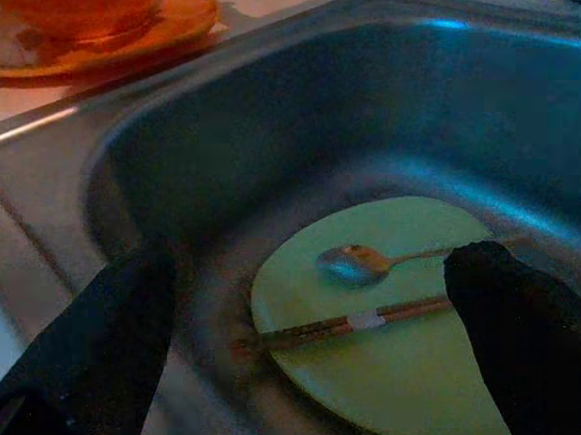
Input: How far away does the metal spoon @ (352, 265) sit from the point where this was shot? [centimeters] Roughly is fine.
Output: ~32 cm.
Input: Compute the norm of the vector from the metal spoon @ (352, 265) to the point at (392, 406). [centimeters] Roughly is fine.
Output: ~11 cm.
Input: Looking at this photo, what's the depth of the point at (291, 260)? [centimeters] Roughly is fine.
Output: ~34 cm.
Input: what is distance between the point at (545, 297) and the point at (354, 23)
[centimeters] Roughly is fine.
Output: ~33 cm.
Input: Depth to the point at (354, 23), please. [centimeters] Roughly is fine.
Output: ~35 cm.
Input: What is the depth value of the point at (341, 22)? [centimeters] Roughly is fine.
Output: ~34 cm.
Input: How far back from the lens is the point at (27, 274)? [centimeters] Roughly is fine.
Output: ~15 cm.
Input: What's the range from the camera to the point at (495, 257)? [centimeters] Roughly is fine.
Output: ~9 cm.
